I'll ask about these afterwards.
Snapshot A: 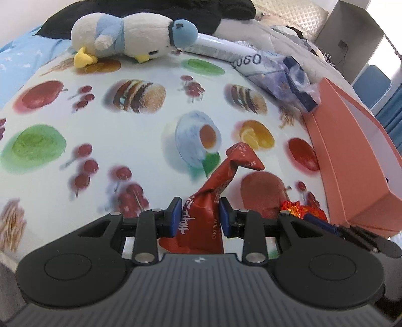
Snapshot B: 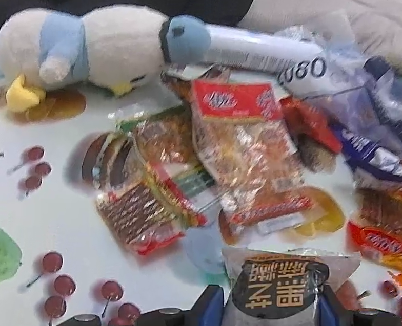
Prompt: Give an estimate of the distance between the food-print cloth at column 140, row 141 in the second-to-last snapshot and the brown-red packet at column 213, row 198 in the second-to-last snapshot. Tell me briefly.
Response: Somewhere around 135 millimeters.

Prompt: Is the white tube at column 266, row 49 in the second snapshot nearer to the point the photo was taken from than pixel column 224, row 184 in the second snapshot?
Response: No.

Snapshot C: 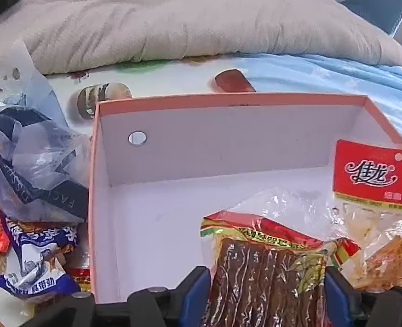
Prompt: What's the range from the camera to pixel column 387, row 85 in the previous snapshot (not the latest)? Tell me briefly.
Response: Estimated at 454 millimeters.

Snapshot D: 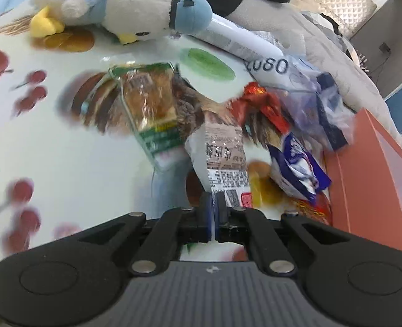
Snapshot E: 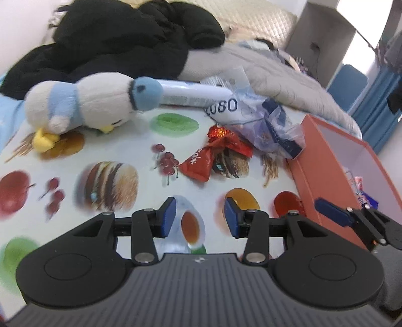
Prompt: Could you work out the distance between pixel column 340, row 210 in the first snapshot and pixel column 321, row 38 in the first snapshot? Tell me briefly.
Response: ~2059 millimeters

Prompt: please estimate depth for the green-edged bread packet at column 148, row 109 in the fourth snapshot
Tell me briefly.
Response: Close to 258 millimeters.

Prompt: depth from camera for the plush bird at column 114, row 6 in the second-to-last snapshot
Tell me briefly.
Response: Somewhere near 227 millimeters.

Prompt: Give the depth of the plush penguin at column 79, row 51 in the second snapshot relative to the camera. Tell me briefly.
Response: I'd say 411 millimeters.

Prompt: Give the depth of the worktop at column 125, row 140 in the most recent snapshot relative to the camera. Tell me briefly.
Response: That's 327 millimeters.

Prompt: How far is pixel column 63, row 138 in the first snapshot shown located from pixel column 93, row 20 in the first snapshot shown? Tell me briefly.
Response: Close to 236 millimeters.

